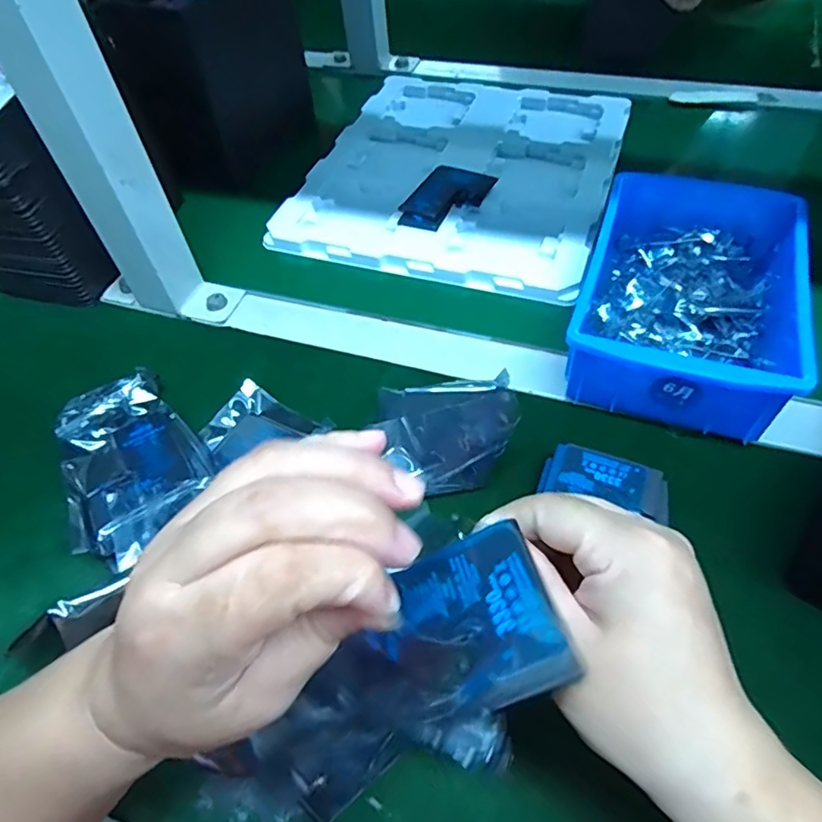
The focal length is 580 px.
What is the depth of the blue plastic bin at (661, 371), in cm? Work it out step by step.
Edges: (693, 178), (693, 431)
Real size ≈ 17.6 cm
Size in the image = 431 - 178 = 253 px
Distance = focal length × real size / size in the image = 580 × 17.6 / 253 = 40.3 cm
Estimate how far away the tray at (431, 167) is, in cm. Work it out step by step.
Edges: (273, 213), (584, 271)
Real size ≈ 30.7 cm
Size in the image = √((584 - 273)² + (271 - 213)²) = 316 px
Distance = focal length × real size / size in the image = 580 × 30.7 / 316 = 56.3 cm
